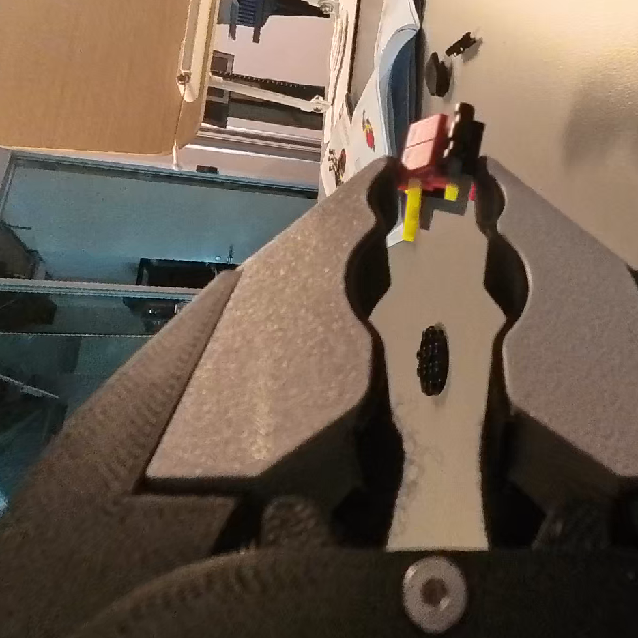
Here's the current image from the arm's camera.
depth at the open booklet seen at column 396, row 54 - 313mm.
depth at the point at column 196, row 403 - 81mm.
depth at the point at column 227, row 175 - 4422mm.
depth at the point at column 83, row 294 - 4157mm.
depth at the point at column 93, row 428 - 80mm.
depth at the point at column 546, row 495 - 72mm.
